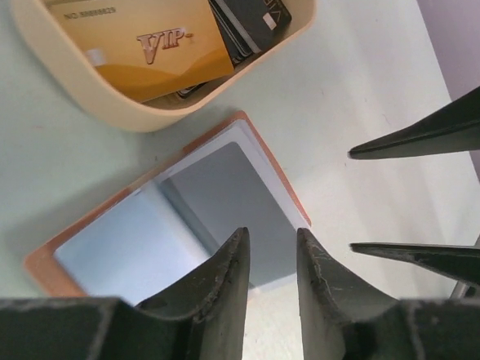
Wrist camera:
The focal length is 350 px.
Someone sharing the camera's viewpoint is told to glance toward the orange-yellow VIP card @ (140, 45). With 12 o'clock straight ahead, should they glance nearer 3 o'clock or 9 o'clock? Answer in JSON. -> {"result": "9 o'clock"}
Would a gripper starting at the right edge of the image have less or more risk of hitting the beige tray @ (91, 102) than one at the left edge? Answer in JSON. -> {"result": "less"}
